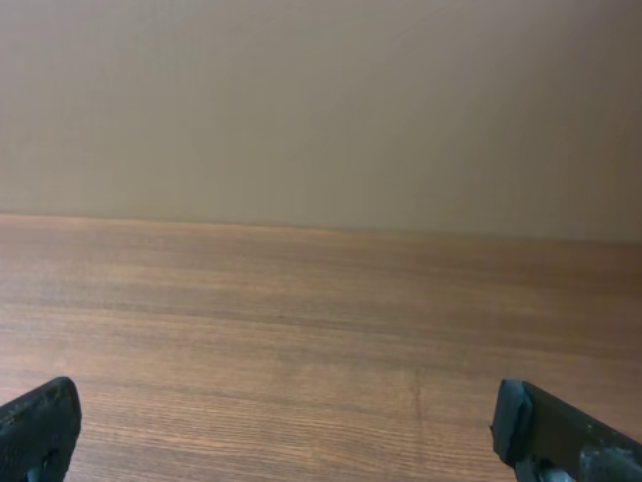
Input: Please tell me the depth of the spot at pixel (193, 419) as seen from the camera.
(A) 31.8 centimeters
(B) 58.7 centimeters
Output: (A) 31.8 centimeters
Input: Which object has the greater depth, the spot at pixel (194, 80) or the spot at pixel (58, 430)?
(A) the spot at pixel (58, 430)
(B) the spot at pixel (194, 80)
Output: (B) the spot at pixel (194, 80)
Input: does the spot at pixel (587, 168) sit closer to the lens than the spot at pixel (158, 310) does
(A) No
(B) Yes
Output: (A) No
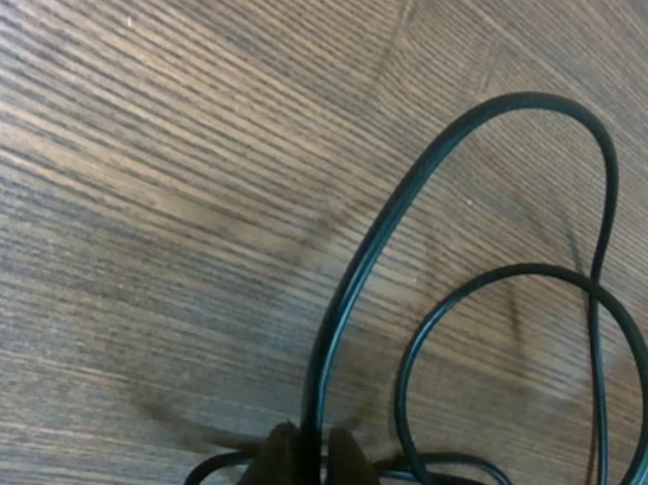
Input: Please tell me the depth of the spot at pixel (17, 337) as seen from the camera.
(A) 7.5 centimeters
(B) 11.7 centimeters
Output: (B) 11.7 centimeters
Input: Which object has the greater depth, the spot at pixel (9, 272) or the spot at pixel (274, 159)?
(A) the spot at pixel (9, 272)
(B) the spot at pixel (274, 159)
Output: (B) the spot at pixel (274, 159)
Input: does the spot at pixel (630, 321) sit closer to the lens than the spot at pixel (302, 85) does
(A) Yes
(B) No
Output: (B) No
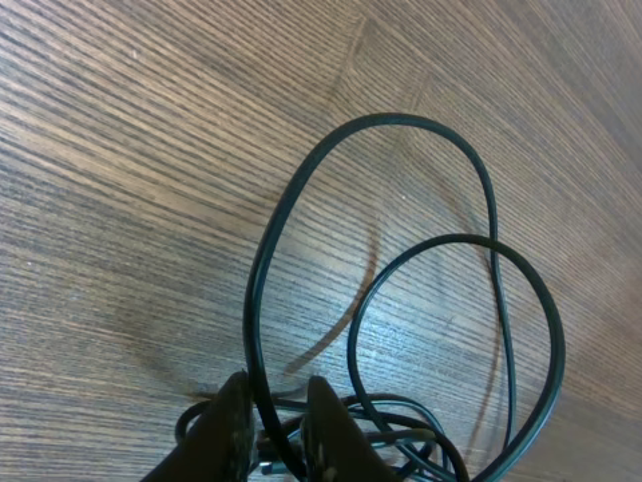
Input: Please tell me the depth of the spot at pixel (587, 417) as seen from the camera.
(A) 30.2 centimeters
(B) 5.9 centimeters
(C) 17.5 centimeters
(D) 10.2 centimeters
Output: (A) 30.2 centimeters
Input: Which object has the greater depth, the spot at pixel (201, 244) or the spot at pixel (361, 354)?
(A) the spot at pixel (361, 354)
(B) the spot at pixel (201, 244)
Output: (A) the spot at pixel (361, 354)
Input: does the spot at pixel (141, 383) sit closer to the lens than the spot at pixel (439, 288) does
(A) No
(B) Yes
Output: (B) Yes
